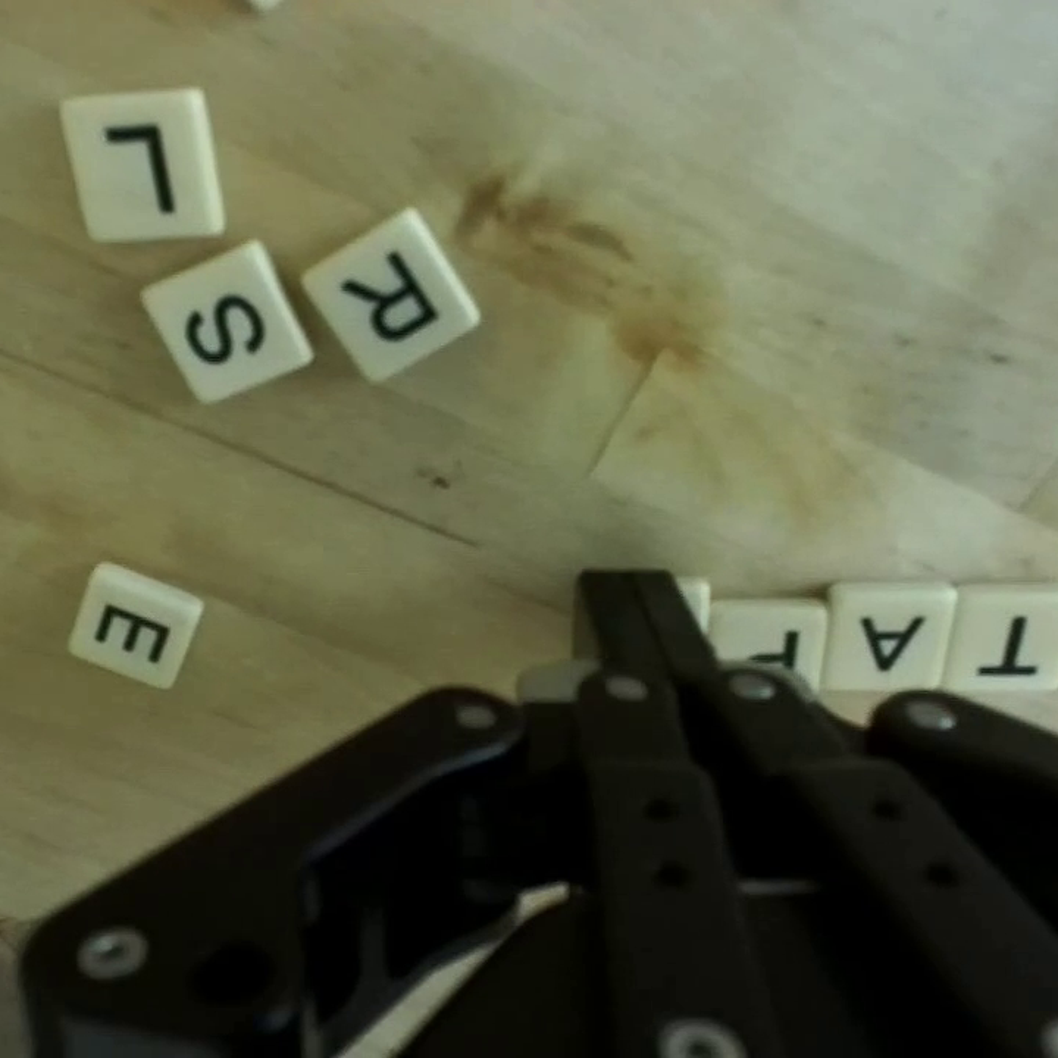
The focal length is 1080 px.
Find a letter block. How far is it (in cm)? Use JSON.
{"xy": [140, 614], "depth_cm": 17.8}
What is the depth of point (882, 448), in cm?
15.9
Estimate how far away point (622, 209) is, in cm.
14.5
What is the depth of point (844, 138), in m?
0.139
